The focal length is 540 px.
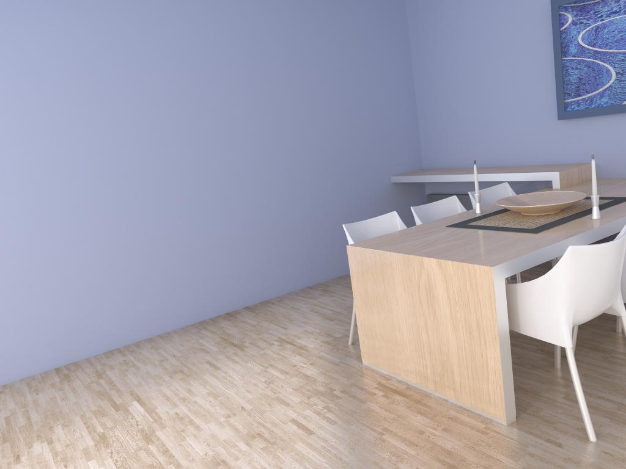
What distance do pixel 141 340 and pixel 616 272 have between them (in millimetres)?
3293

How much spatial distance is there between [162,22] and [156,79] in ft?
1.43

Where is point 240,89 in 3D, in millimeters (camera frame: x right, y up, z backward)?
(-599, 1201, -4483)

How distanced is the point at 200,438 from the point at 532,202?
92.6 inches

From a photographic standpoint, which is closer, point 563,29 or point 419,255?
point 419,255

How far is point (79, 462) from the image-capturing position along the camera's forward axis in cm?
257

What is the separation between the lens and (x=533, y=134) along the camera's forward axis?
454 cm

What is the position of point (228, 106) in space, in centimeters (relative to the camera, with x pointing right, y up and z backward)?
(-69, 105, -443)

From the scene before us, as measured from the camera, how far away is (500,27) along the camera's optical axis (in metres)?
4.58

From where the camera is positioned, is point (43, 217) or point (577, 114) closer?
point (43, 217)

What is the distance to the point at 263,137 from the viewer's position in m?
4.63

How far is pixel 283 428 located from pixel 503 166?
3.29 meters

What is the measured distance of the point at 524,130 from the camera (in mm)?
4608

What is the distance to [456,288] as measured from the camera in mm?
2422

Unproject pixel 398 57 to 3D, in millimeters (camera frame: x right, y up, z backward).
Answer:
(848, 1760, -5391)

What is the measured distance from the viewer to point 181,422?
281 cm

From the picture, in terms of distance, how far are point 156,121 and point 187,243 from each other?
97cm

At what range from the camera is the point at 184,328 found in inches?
170

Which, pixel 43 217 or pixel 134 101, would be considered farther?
pixel 134 101

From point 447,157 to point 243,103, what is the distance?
2130 mm

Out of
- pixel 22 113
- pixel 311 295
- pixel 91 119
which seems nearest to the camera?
pixel 22 113

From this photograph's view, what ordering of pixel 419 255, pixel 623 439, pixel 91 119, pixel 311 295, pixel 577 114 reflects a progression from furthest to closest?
pixel 311 295, pixel 577 114, pixel 91 119, pixel 419 255, pixel 623 439

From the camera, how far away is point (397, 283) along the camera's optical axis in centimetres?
276
